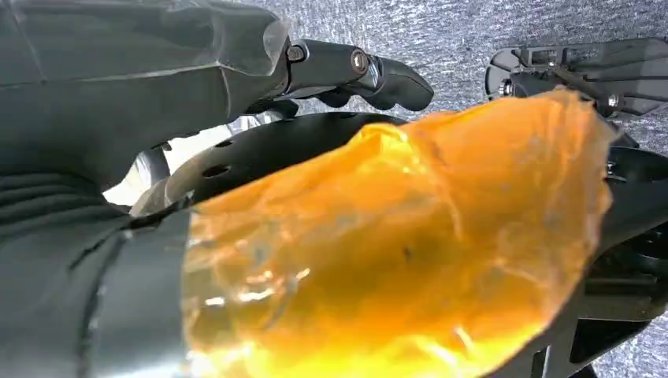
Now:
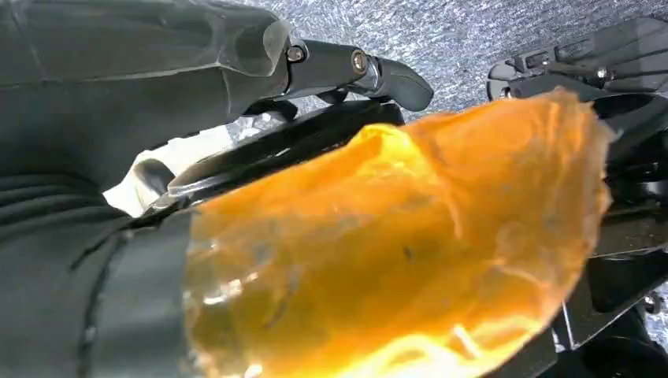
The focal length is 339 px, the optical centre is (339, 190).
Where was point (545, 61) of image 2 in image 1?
[551, 62]
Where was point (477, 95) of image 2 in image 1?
[474, 78]
